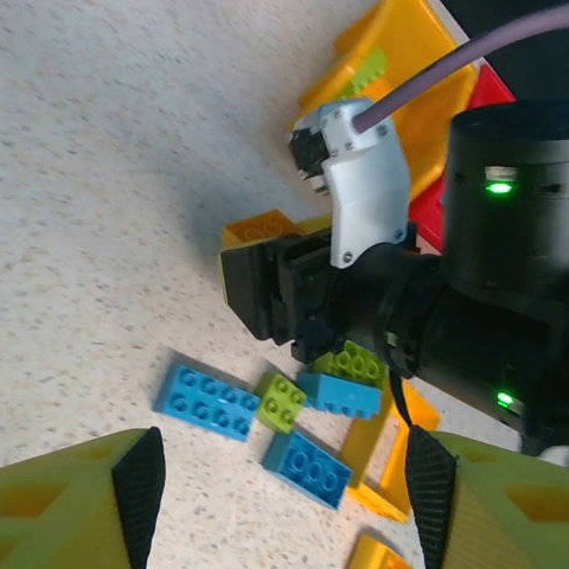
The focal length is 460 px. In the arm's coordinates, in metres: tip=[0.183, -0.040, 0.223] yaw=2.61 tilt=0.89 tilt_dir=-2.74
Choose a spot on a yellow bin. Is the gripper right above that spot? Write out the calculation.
Yellow bin: at (400, 29)
Spot straight below the gripper: (66, 404)
Error right in the picture ≈ 0.249 m
Error up in the picture ≈ 0.337 m
Picture right, in the arm's axes = (cos(yaw), sin(yaw)) = (cos(2.61), sin(2.61)) = (-0.862, 0.507)
Picture up, in the arm's axes = (-sin(yaw), cos(yaw)) = (-0.507, -0.862)
Move = error right × picture right + error up × picture up = 0.249 × (-0.862, 0.507) + 0.337 × (-0.507, -0.862) = (-0.385, -0.164) m
New position = tip + move = (0.183, -0.040) + (-0.385, -0.164) = (-0.202, -0.204) m
Length of the move = √((-0.385)² + (-0.164)²) = 0.418 m
Lined up (within 0.02 m)? 0.418 ≥ 0.02, so no
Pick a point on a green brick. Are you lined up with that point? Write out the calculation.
Green brick: at (283, 400)
Spot straight below the gripper: (66, 404)
Error right in the picture ≈ 0.140 m
Error up in the picture ≈ 0.000 m
Picture right, in the arm's axes = (cos(yaw), sin(yaw)) = (cos(2.61), sin(2.61)) = (-0.862, 0.507)
Picture up, in the arm's axes = (-sin(yaw), cos(yaw)) = (-0.507, -0.862)
Move = error right × picture right + error up × picture up = 0.140 × (-0.862, 0.507) + 0.000 × (-0.507, -0.862) = (-0.121, 0.071) m
New position = tip + move = (0.183, -0.040) + (-0.121, 0.071) = (0.062, 0.031) m
Length of the move = √((-0.121)² + 0.071²) = 0.140 m
Lined up (within 0.02 m)? 0.140 ≥ 0.02, so no
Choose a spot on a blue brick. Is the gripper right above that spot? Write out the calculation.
Blue brick: at (193, 397)
Spot straight below the gripper: (66, 404)
Error right in the picture ≈ 0.072 m
Error up in the picture ≈ 0.003 m
Picture right, in the arm's axes = (cos(yaw), sin(yaw)) = (cos(2.61), sin(2.61)) = (-0.862, 0.507)
Picture up, in the arm's axes = (-sin(yaw), cos(yaw)) = (-0.507, -0.862)
Move = error right × picture right + error up × picture up = 0.072 × (-0.862, 0.507) + 0.003 × (-0.507, -0.862) = (-0.064, 0.034) m
New position = tip + move = (0.183, -0.040) + (-0.064, 0.034) = (0.119, -0.006) m
Length of the move = √((-0.064)² + 0.034²) = 0.072 m
Lined up (within 0.02 m)? 0.072 ≥ 0.02, so no
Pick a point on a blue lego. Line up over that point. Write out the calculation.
Blue lego: at (307, 467)
Spot straight below the gripper: (66, 404)
Error right in the picture ≈ 0.161 m
Error up in the picture ≈ -0.047 m
Picture right, in the arm's axes = (cos(yaw), sin(yaw)) = (cos(2.61), sin(2.61)) = (-0.862, 0.507)
Picture up, in the arm's axes = (-sin(yaw), cos(yaw)) = (-0.507, -0.862)
Move = error right × picture right + error up × picture up = 0.161 × (-0.862, 0.507) + (-0.047) × (-0.507, -0.862) = (-0.115, 0.122) m
New position = tip + move = (0.183, -0.040) + (-0.115, 0.122) = (0.068, 0.082) m
Length of the move = √((-0.115)² + 0.122²) = 0.168 m
Lined up before moving (within 0.02 m)? 0.168 ≥ 0.02, so no
